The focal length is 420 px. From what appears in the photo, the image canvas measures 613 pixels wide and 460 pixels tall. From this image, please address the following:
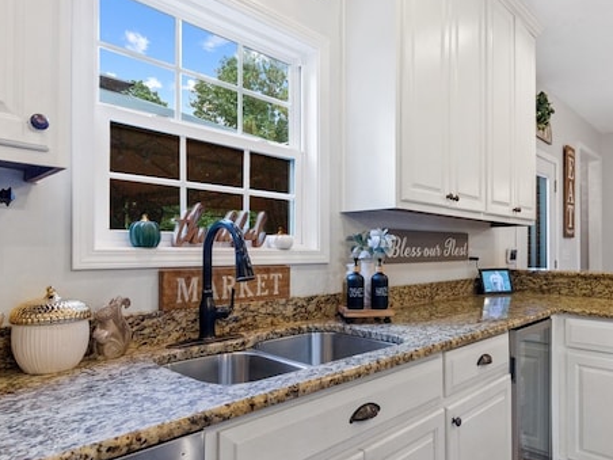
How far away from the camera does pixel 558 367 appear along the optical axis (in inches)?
80.8

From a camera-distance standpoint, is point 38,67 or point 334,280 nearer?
point 38,67

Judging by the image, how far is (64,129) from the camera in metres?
1.01

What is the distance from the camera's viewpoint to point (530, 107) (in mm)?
2646

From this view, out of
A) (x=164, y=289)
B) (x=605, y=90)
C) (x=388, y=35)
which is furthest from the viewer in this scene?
(x=605, y=90)

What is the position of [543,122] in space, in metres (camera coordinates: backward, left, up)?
(-3.16, -1.87, 0.85)

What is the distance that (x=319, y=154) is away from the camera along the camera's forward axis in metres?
1.91

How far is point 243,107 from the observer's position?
5.97 feet

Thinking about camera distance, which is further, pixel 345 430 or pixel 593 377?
pixel 593 377

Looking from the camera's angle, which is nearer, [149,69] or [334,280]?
[149,69]

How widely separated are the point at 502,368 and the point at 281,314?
96 cm

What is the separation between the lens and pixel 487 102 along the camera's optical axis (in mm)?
2274

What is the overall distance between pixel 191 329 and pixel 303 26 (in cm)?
133

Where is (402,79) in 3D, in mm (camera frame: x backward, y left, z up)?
(-1802, -418, 647)

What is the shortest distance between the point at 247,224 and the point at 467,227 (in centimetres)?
164

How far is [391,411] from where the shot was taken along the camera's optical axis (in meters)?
1.18

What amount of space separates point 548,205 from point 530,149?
1510mm

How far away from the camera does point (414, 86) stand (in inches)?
72.9

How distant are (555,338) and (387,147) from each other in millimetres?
1371

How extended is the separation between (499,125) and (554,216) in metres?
2.08

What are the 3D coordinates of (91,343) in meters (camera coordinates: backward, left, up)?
(-1.24, 0.60, -0.32)

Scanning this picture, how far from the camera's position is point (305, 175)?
193 cm

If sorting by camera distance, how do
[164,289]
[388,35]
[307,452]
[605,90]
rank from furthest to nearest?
[605,90] → [388,35] → [164,289] → [307,452]
